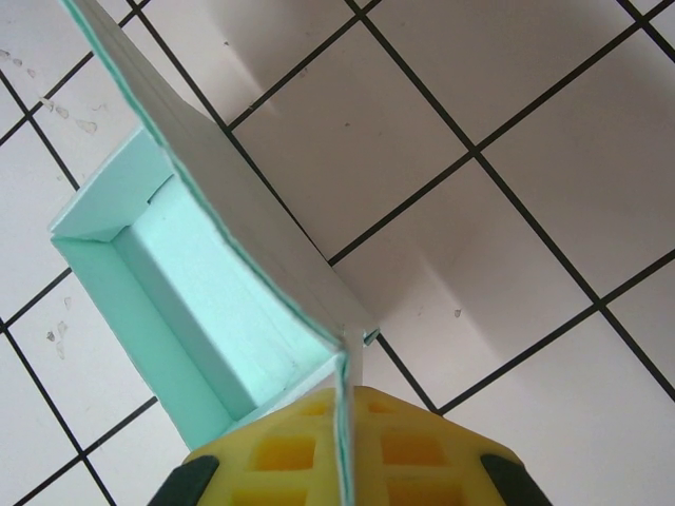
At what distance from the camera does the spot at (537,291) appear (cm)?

21.3

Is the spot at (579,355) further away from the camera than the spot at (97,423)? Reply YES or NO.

NO

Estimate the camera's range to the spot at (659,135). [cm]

20.3

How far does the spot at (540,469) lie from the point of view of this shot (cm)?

21.3

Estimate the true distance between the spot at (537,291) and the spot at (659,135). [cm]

9.6

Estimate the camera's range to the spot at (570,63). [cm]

21.0

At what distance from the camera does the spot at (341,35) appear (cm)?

23.2

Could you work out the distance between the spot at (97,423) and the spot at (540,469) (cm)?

26.0

